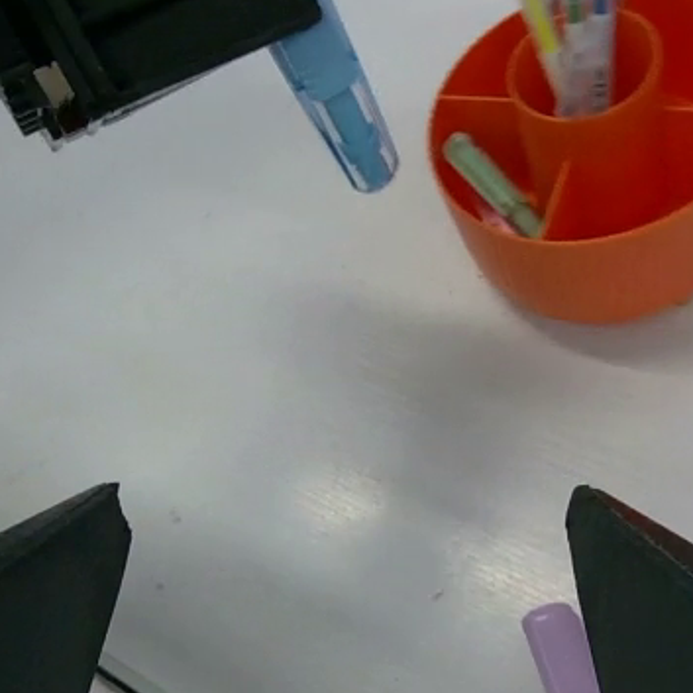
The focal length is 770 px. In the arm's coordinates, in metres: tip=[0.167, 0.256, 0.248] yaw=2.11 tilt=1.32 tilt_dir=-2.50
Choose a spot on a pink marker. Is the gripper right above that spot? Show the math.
Pink marker: pixel (556, 629)
Going straight down, the gripper lands at: (552, 649)
Error right in the picture: about 0.003 m
Error up in the picture: about 0.009 m
Picture right, in the arm's axes = (cos(yaw), sin(yaw)) = (cos(2.11), sin(2.11)) = (-0.513, 0.858)
Picture up, in the arm's axes = (-sin(yaw), cos(yaw)) = (-0.858, -0.513)
Move = error right * picture right + error up * picture up = 0.003 * (-0.513, 0.858) + 0.009 * (-0.858, -0.513) = (-0.009, -0.002) m
Target = tip + move = (0.167, 0.256) + (-0.009, -0.002) = (0.158, 0.254) m
Length of the move = sqrt((-0.009)^2 + (-0.002)^2) = 0.009 m
Lined up (within 0.02 m)? 0.009 < 0.02, so yes
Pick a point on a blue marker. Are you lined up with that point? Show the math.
Blue marker: pixel (320, 65)
Going straight down, the gripper lands at: (552, 649)
Error right in the picture: about -0.029 m
Error up in the picture: about 0.169 m
Picture right, in the arm's axes = (cos(yaw), sin(yaw)) = (cos(2.11), sin(2.11)) = (-0.513, 0.858)
Picture up, in the arm's axes = (-sin(yaw), cos(yaw)) = (-0.858, -0.513)
Move = error right * picture right + error up * picture up = -0.029 * (-0.513, 0.858) + 0.169 * (-0.858, -0.513) = (-0.130, -0.112) m
Target = tip + move = (0.167, 0.256) + (-0.130, -0.112) = (0.037, 0.144) m
Length of the move = sqrt((-0.130)^2 + (-0.112)^2) = 0.172 m
Lined up (within 0.02 m)? 0.172 >= 0.02, so no
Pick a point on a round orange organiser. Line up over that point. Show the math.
Round orange organiser: pixel (642, 187)
Going straight down, the gripper lands at: (552, 649)
Error right in the picture: about 0.069 m
Error up in the picture: about 0.189 m
Picture right, in the arm's axes = (cos(yaw), sin(yaw)) = (cos(2.11), sin(2.11)) = (-0.513, 0.858)
Picture up, in the arm's axes = (-sin(yaw), cos(yaw)) = (-0.858, -0.513)
Move = error right * picture right + error up * picture up = 0.069 * (-0.513, 0.858) + 0.189 * (-0.858, -0.513) = (-0.198, -0.038) m
Target = tip + move = (0.167, 0.256) + (-0.198, -0.038) = (-0.031, 0.218) m
Length of the move = sqrt((-0.198)^2 + (-0.038)^2) = 0.202 m
Lined up already (within 0.02 m)? 0.202 >= 0.02, so no
